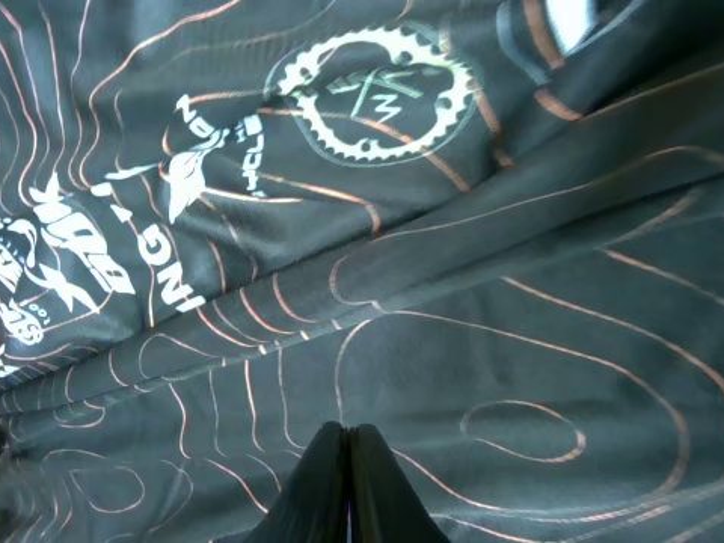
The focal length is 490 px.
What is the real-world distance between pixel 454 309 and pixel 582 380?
35mm

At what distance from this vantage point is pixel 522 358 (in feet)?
0.416

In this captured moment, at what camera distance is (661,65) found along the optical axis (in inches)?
3.56

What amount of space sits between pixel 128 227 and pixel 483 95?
116 mm

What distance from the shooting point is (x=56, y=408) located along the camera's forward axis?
0.753ft

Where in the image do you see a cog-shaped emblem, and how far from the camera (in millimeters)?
[374, 94], 107 millimeters

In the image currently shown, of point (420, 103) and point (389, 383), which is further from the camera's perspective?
point (389, 383)

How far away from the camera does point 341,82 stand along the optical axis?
0.109 m

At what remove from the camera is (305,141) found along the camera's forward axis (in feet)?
0.386

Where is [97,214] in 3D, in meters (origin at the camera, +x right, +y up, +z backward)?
(-0.088, 0.019, -0.159)

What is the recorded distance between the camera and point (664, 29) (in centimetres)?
8.6

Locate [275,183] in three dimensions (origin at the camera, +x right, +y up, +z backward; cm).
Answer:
(-2.3, 2.3, -12.6)

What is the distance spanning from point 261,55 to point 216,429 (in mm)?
137

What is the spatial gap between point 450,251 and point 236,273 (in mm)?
65

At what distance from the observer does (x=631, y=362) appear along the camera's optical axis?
115mm

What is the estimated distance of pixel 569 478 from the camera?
0.136 m

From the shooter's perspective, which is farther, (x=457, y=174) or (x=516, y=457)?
(x=516, y=457)
